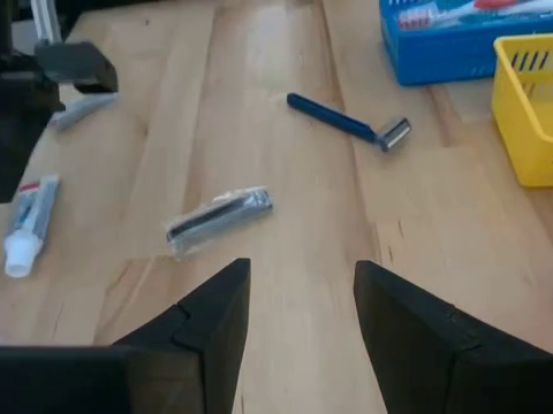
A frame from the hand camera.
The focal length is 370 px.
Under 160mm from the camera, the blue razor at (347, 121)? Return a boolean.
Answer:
False
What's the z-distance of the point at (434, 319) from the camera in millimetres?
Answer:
In this image, the depth of the point at (434, 319) is roughly 69mm.
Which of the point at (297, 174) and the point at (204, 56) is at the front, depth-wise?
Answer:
For the point at (297, 174) versus the point at (204, 56), closer to the camera is the point at (297, 174).
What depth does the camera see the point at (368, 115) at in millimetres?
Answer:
The point at (368, 115) has a depth from the camera of 329mm.
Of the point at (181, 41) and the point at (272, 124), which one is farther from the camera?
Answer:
Of the point at (272, 124) and the point at (181, 41), the one farther from the camera is the point at (181, 41).
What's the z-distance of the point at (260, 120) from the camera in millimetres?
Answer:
By my estimate, the point at (260, 120) is 341mm from the camera.
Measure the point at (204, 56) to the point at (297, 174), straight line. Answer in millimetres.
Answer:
distance from the point at (204, 56) to the point at (297, 174) is roughly 211mm
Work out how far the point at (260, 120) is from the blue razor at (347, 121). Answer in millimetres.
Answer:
Measured point to point, the point at (260, 120) and the blue razor at (347, 121) are 79mm apart.
